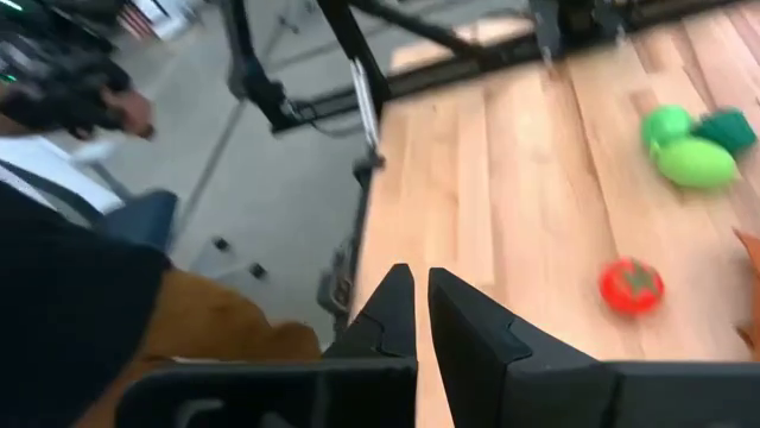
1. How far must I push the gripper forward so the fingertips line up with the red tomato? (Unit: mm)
Around 223mm to go.
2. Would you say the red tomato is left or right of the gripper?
That's right.
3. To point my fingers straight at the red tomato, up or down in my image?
Needs to go down.
